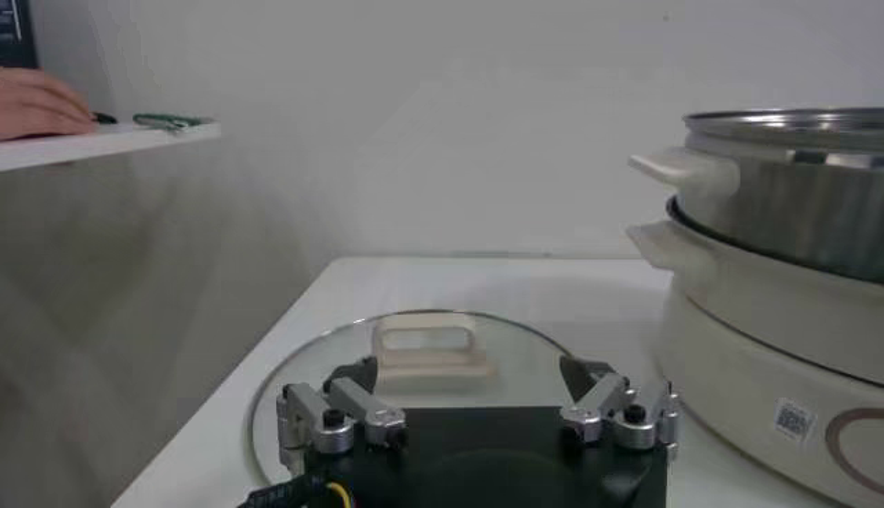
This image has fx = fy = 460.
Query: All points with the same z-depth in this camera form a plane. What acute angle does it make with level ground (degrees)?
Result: 70 degrees
